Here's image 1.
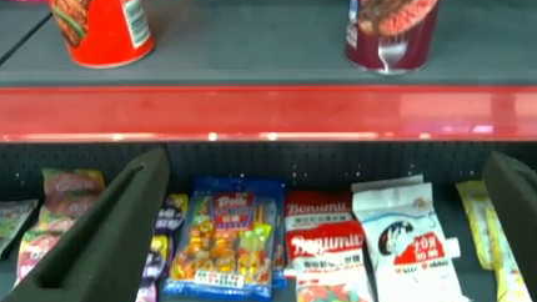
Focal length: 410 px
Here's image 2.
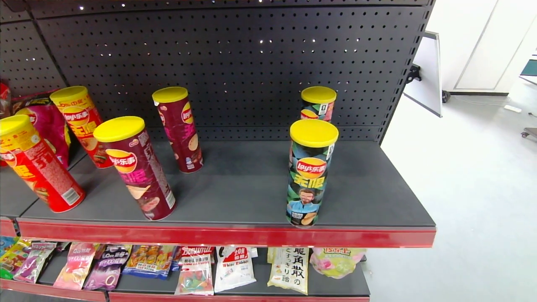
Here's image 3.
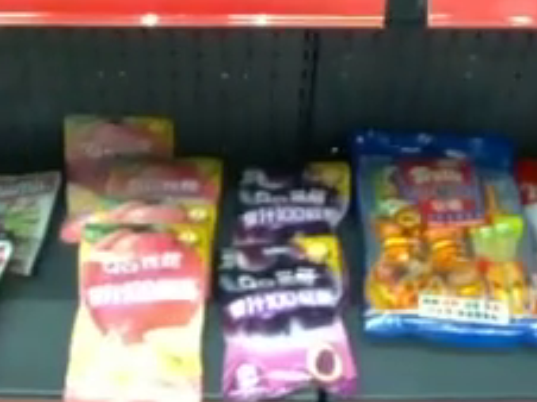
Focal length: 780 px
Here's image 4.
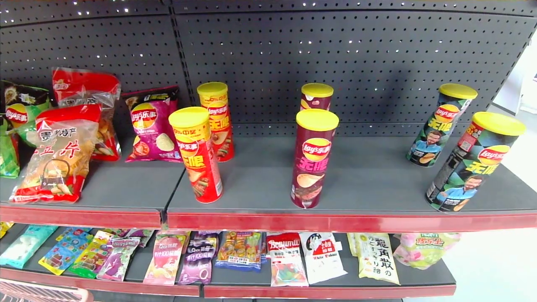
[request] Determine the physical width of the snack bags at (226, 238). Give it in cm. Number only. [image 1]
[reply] 16.5
